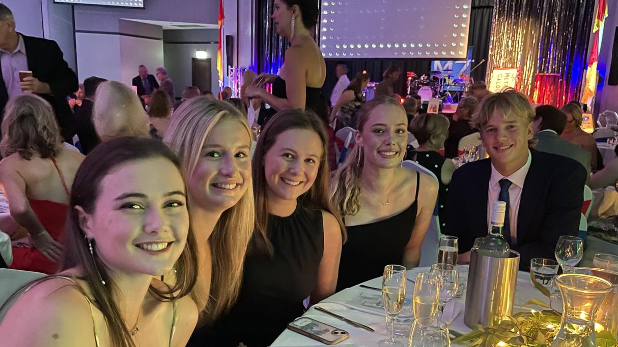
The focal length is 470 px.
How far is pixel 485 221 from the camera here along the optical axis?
2.39 meters

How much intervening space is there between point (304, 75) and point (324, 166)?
0.94 m

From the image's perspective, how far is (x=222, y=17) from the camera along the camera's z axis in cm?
1163

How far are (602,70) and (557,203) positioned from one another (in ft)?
32.2

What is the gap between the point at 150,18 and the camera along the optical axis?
40.0ft

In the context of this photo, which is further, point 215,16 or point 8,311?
point 215,16

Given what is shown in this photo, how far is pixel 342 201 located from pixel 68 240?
4.53 ft

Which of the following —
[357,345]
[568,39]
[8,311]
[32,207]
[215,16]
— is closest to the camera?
[8,311]

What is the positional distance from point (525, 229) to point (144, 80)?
1048 cm

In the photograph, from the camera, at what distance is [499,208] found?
1.32 m

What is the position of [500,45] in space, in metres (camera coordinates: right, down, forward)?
(4.22, -2.81, 10.23)

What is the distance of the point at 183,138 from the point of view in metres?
1.62

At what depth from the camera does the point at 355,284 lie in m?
2.27

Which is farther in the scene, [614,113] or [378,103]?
[614,113]

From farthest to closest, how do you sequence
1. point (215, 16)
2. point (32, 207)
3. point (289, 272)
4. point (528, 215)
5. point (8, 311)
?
point (215, 16) → point (32, 207) → point (528, 215) → point (289, 272) → point (8, 311)

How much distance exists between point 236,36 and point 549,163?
35.6 ft

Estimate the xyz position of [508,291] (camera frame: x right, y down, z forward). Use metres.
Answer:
(0.60, 0.36, 1.40)

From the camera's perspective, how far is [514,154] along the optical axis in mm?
2307

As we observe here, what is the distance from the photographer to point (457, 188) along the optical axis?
2495 mm

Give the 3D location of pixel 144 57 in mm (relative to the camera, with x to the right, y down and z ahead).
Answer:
(-4565, -3243, 13007)

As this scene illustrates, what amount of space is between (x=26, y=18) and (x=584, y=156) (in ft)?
38.7

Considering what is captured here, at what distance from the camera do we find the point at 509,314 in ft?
4.61

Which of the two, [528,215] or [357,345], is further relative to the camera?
[528,215]
